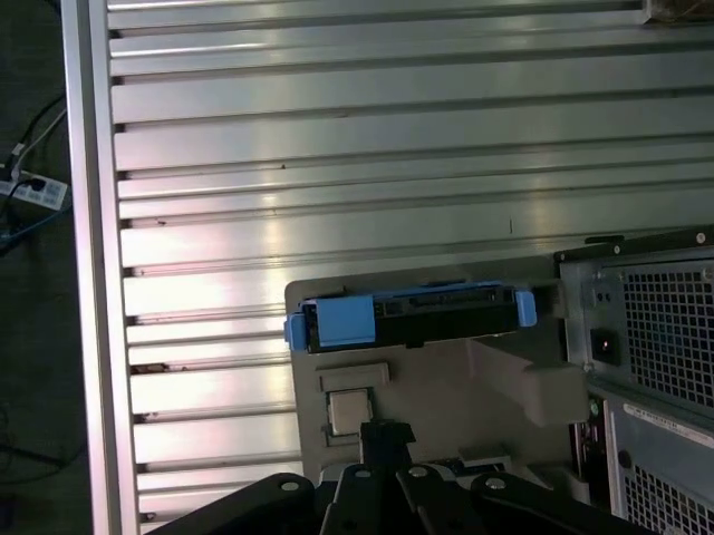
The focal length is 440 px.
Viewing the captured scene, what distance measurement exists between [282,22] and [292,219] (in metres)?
0.17

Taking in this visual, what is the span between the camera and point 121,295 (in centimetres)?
36.1

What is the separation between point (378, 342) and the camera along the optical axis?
207 mm

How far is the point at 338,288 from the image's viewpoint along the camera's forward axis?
358 mm

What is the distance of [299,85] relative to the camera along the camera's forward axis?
370 mm

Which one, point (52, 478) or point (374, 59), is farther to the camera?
point (52, 478)

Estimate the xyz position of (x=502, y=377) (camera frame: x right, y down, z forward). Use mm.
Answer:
(93, 66, 276)

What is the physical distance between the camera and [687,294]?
0.801 ft

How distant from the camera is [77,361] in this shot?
118.3 centimetres

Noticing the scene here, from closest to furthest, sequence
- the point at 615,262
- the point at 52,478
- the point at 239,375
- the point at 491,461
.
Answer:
the point at 615,262 → the point at 491,461 → the point at 239,375 → the point at 52,478

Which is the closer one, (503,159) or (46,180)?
(503,159)

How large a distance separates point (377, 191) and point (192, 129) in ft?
0.53

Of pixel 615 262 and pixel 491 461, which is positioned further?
pixel 491 461

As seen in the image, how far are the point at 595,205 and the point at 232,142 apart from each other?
0.31m

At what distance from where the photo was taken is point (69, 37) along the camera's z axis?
0.36 metres

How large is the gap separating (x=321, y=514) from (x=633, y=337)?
0.27 metres

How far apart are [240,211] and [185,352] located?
12.5 centimetres

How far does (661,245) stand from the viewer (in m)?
0.24

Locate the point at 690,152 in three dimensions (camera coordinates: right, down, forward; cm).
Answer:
(28.9, -10.4, 37.6)

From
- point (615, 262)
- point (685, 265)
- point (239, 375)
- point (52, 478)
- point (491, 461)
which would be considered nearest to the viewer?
point (685, 265)

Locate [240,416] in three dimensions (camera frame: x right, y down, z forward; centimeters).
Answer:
(-9.3, 11.7, 36.0)

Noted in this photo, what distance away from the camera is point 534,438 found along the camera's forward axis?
1.170ft

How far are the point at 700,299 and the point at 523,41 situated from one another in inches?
10.08
